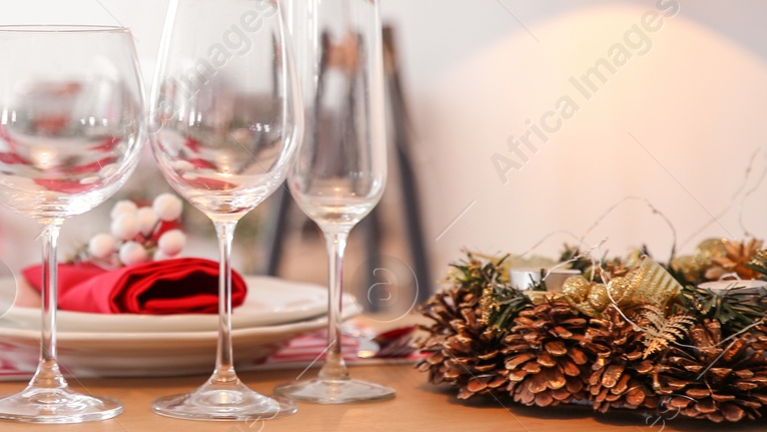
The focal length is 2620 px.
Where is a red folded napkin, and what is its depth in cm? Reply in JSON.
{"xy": [141, 288], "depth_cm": 155.2}
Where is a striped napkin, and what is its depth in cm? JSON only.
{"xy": [24, 356], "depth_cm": 157.5}
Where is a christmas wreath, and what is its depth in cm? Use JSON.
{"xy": [683, 336], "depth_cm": 142.5}
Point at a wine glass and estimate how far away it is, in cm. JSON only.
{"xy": [224, 152], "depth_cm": 141.7}
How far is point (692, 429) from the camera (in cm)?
141.7
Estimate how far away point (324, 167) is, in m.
1.474
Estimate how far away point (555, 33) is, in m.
2.491
